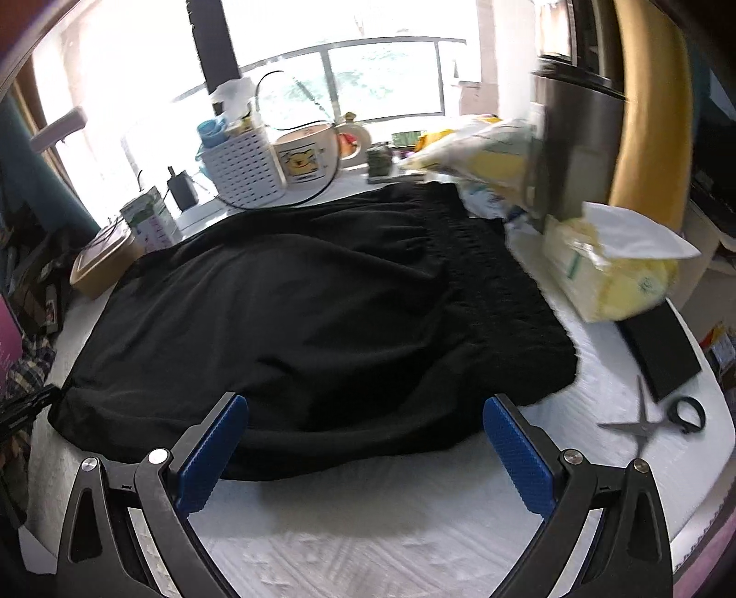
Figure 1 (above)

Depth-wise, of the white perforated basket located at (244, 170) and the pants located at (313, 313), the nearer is the pants.
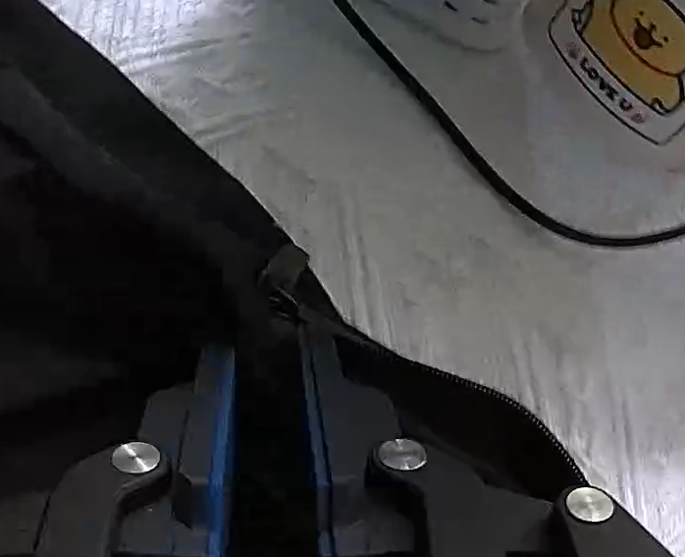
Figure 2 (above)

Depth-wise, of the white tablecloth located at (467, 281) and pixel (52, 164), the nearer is pixel (52, 164).
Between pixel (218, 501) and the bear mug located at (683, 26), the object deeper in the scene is the bear mug located at (683, 26).
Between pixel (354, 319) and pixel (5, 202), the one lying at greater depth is pixel (354, 319).
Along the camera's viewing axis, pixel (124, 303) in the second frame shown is 5 in out.
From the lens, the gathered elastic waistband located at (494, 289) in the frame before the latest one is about 6 in away.
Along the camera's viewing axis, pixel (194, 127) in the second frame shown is 6 in out.
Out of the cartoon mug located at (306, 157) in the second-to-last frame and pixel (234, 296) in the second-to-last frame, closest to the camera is pixel (234, 296) in the second-to-last frame.
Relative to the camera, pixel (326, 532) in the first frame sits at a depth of 4 in.
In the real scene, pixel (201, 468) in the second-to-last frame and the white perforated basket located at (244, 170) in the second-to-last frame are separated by 15 in, point to point.
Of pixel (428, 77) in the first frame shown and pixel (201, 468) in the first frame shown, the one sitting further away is pixel (428, 77) in the first frame shown.
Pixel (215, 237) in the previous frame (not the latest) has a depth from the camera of 11 in.
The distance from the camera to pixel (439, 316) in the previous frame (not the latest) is 6 in.
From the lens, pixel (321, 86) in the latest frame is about 7 in away.
